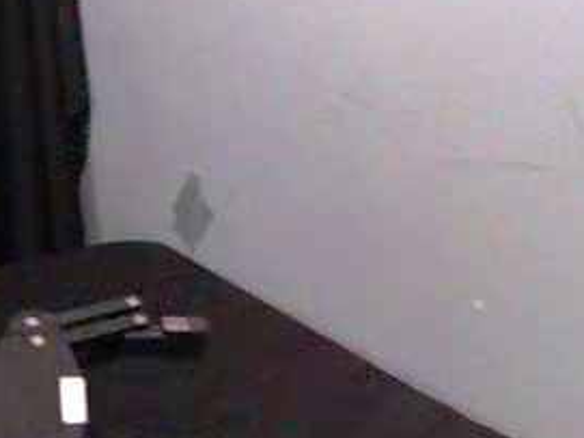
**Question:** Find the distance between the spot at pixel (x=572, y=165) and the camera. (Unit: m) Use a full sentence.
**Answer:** Along the camera's viewing axis, the spot at pixel (x=572, y=165) is 0.446 meters out.

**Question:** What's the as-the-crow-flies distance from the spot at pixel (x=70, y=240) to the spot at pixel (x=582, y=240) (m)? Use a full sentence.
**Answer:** A straight line from the spot at pixel (x=70, y=240) to the spot at pixel (x=582, y=240) would be 0.632 meters long.

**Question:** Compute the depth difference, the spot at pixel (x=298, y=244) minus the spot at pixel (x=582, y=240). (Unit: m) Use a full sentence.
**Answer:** Relative to the spot at pixel (x=582, y=240), the spot at pixel (x=298, y=244) is further back by 0.203 meters.

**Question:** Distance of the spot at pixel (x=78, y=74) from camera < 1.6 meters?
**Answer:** Yes

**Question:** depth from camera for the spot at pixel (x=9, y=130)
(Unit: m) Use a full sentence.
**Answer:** From where the picture was taken, the spot at pixel (x=9, y=130) is about 0.868 meters away.

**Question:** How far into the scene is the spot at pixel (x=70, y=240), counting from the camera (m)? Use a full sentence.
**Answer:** Along the camera's viewing axis, the spot at pixel (x=70, y=240) is 0.940 meters out.

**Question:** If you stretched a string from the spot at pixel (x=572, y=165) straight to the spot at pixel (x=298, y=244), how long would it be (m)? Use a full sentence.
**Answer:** A string stretched from the spot at pixel (x=572, y=165) to the spot at pixel (x=298, y=244) would measure 0.256 meters.

